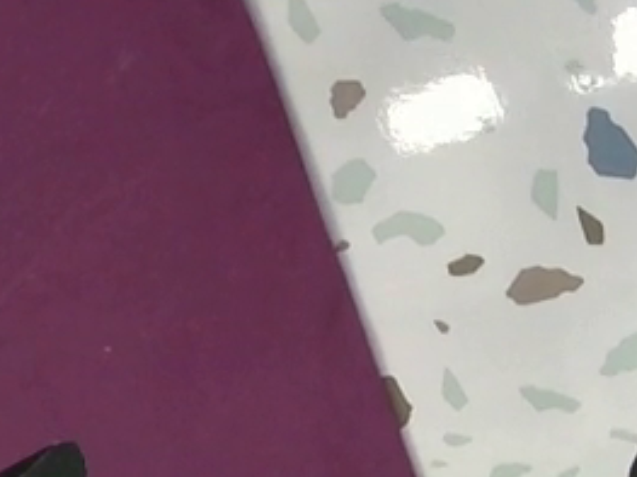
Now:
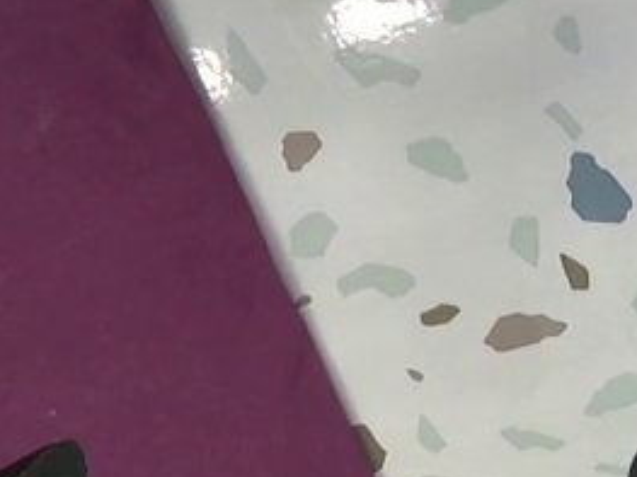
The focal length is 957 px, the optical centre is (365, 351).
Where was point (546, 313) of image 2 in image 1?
[564, 267]
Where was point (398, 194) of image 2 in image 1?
[431, 144]
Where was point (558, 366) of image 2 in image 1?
[575, 323]
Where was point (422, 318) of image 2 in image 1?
[450, 268]
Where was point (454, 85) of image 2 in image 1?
[484, 41]
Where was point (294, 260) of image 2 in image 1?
[335, 205]
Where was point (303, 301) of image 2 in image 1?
[342, 246]
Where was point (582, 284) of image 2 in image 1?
[597, 239]
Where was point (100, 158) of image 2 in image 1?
[171, 98]
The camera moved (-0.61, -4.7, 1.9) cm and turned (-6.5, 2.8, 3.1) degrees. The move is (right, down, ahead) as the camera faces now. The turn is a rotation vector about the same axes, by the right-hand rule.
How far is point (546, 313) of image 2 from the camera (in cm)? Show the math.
Same point in image 1: (564, 267)
Lens distortion: small
Without the rotation = (564, 267) rotated by (6.5, -2.8, -3.1) degrees = (511, 148)
Shift in y = 148 - 313 = -165 px
Pixels from centre = 148 - 351 = -203 px
Depth = (focal length · move down - pixels from centre · move ahead) / shift = (957 · (-4.7) - (-203) · 1.9) / (-165) = (-4497.9 - (-385.7)) / (-165) = -4112.2 / (-165) = 24.9 cm
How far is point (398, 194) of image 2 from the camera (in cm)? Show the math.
Same point in image 1: (431, 144)
Lens distortion: small
Without the rotation = (431, 144) rotated by (6.5, -2.8, -3.1) degrees = (371, 25)
Shift in y = 25 - 194 = -169 px
Pixels from centre = 25 - 351 = -326 px
Depth = (focal length · move down - pixels from centre · move ahead) / shift = (957 · (-4.7) - (-326) · 1.9) / (-169) = (-4497.9 - (-619.4)) / (-169) = -3878.5 / (-169) = 22.9 cm
